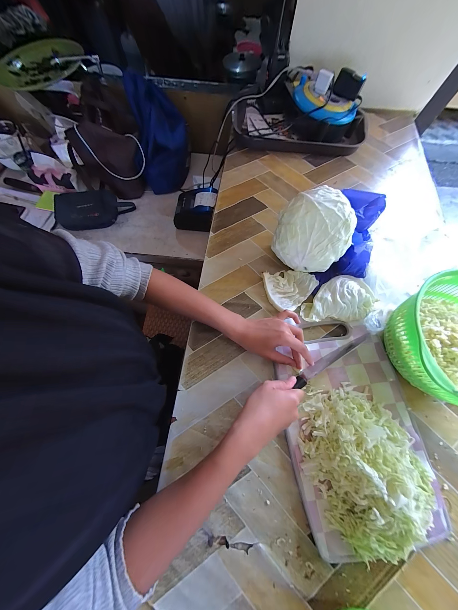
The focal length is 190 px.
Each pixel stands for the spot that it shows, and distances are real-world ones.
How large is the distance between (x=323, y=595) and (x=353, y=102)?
983mm

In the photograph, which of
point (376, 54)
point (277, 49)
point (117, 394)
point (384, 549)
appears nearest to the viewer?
point (117, 394)

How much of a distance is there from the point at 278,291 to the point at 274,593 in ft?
1.48

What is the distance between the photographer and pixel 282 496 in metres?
0.30

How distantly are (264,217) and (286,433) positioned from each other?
462 mm

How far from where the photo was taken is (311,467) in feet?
0.97

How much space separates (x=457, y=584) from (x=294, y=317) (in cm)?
43.0

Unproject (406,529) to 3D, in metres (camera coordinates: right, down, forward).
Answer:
(0.222, 0.282, 0.244)

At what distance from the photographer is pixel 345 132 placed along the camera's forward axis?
568 mm

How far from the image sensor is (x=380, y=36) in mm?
514

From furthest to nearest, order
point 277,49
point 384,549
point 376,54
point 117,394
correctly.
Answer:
point 376,54
point 277,49
point 384,549
point 117,394

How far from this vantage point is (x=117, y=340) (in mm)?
223

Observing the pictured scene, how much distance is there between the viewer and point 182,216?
636 mm

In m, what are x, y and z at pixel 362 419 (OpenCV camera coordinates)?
(0.205, 0.177, 0.300)

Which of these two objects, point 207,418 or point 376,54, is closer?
point 207,418

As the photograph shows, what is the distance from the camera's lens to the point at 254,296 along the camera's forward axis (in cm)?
41.3

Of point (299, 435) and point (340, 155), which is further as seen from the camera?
point (340, 155)

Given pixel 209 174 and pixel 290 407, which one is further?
pixel 209 174

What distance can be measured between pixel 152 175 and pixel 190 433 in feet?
2.48

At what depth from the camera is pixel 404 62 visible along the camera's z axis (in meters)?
0.57

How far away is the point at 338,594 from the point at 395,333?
1.234 feet

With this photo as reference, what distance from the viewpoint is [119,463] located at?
0.650 ft

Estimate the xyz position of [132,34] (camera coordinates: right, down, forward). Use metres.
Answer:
(-0.804, -2.264, 1.628)
